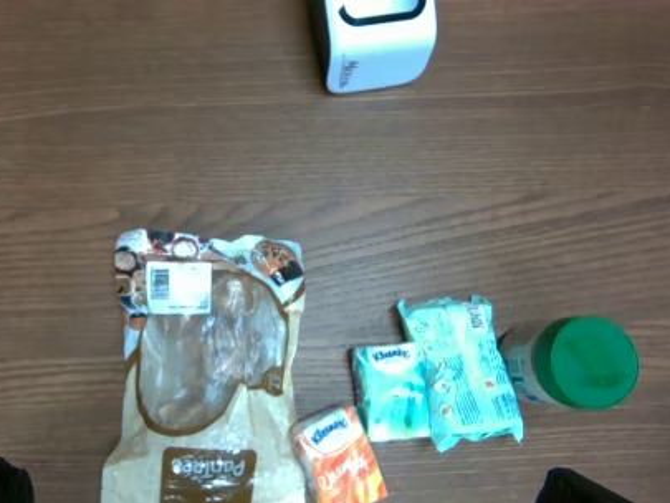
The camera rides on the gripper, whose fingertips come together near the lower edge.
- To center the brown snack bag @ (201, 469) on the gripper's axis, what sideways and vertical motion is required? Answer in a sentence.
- Shift 60 mm to the left and 215 mm down.
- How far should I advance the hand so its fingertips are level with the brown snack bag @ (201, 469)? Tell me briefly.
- Roughly 231 mm ahead of the tips.
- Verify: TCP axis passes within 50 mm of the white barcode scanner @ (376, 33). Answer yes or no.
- No
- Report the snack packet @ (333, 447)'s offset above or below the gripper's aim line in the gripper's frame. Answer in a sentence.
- For the arm to point straight at the snack packet @ (333, 447), its up/down shift in gripper coordinates is 204 mm down.
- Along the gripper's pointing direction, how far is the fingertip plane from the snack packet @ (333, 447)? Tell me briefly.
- The snack packet @ (333, 447): 241 mm.
